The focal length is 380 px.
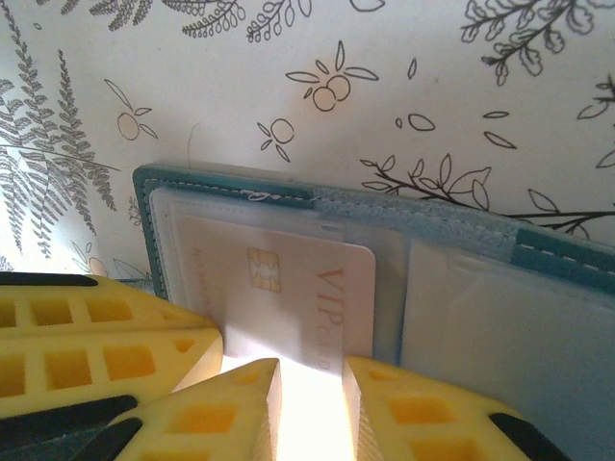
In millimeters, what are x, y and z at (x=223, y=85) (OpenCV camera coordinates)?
(-20, -34, 88)

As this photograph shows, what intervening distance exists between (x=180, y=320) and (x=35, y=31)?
9.7 centimetres

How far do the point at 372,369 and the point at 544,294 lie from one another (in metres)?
0.037

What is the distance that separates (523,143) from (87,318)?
10.0 cm

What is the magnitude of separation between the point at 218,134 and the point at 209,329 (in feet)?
0.173

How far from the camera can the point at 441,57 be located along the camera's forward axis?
6.5 cm

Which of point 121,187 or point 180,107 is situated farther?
point 121,187

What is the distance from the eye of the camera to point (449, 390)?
71 millimetres

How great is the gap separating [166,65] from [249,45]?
26 mm

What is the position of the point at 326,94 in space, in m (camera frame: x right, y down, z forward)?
(0.004, -0.028, 0.077)

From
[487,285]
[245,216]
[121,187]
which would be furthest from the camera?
[121,187]

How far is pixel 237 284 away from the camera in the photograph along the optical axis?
9.9cm

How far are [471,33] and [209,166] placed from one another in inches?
2.65

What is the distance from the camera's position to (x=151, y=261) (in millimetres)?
118

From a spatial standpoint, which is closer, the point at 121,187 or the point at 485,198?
the point at 485,198

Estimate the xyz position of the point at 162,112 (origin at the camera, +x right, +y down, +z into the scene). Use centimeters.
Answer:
(-3.9, -3.2, 10.0)

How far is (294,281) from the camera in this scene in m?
0.089

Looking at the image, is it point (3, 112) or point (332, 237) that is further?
point (3, 112)

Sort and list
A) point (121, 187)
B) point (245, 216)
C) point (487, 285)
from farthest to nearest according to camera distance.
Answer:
1. point (121, 187)
2. point (245, 216)
3. point (487, 285)

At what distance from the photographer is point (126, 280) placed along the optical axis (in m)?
0.141

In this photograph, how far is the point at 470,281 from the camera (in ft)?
0.224

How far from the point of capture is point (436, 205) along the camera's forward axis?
2.90 inches

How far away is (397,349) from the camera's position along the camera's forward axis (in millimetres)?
83
